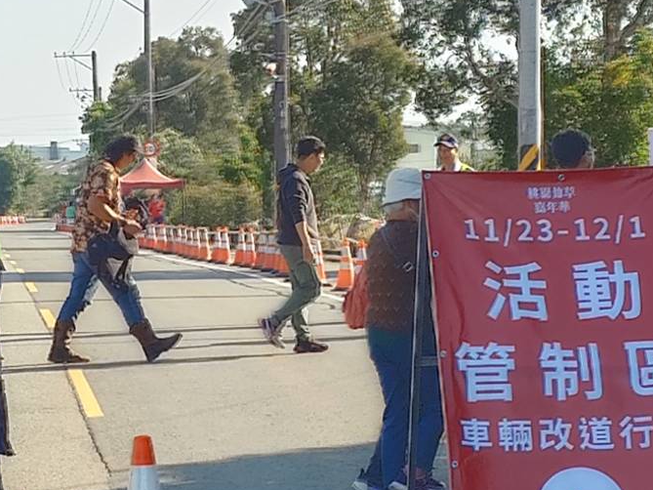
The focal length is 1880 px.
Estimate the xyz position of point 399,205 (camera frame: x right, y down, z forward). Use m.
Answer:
(0.35, -0.19, 9.05)

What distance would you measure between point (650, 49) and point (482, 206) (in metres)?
32.7

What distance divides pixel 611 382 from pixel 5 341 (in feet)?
43.3

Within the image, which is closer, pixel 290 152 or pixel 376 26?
pixel 290 152

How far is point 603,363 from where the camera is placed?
725 cm

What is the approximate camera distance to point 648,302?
24.1ft

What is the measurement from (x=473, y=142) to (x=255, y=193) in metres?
9.12

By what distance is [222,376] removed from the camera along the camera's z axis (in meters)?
15.7

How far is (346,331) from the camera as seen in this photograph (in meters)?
19.8

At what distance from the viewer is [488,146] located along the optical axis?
177 feet

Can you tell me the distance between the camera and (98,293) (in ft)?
94.8

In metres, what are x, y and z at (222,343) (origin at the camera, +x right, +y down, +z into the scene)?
(-1.05, 0.99, 18.92)

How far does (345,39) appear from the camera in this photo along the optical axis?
5829 centimetres

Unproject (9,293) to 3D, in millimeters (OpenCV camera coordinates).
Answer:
(-5042, 762, 29666)

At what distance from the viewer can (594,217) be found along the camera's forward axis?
24.3 ft

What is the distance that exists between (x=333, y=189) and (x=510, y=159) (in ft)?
42.5

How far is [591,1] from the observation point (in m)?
43.7

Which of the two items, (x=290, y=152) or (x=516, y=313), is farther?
(x=290, y=152)

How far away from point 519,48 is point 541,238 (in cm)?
1707

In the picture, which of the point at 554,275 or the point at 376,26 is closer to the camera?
the point at 554,275

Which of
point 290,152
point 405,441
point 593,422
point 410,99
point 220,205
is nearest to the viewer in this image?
point 593,422

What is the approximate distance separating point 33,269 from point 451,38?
11.9m

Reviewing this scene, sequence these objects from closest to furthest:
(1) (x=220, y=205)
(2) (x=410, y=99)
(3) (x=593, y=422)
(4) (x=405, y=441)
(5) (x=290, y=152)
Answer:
(3) (x=593, y=422), (4) (x=405, y=441), (5) (x=290, y=152), (2) (x=410, y=99), (1) (x=220, y=205)
